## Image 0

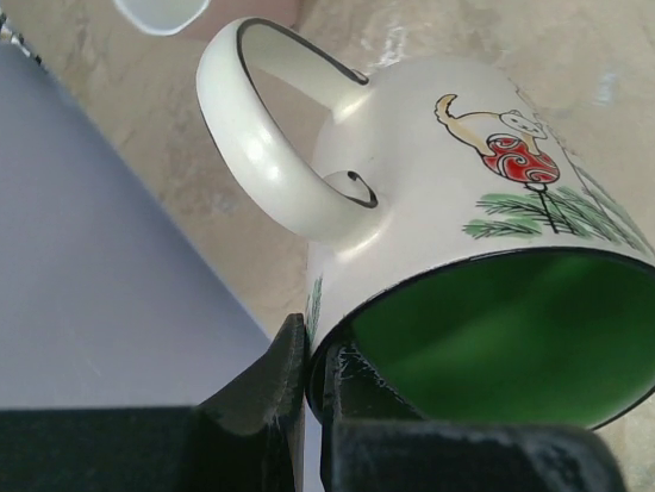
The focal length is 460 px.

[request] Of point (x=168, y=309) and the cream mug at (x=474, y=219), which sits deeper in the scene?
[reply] point (x=168, y=309)
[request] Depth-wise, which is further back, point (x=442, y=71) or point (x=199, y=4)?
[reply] point (x=199, y=4)
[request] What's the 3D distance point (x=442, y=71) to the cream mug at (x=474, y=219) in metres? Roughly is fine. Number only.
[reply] 0.08
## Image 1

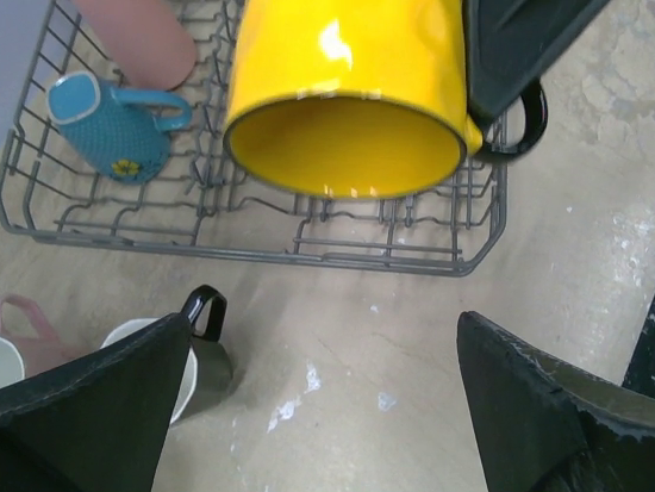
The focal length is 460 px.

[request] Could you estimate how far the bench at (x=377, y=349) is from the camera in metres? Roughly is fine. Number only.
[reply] 0.43
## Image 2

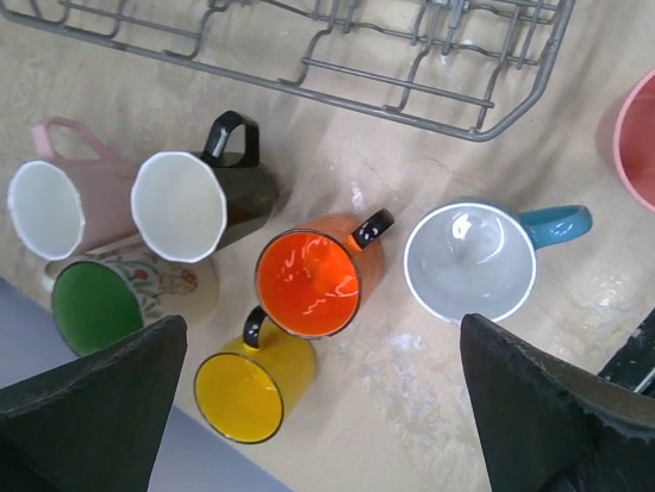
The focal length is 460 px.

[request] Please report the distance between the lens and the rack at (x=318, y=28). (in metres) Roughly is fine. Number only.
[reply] 0.39
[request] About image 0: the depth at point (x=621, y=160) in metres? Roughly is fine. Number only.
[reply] 0.28
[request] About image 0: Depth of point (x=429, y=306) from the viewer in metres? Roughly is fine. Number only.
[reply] 0.17
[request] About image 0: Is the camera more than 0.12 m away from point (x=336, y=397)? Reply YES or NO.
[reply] NO.
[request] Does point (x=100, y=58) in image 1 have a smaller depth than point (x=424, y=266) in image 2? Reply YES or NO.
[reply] NO.
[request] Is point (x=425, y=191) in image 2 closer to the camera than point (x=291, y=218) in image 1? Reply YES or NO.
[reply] YES.
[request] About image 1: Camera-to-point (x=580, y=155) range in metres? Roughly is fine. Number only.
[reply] 0.45
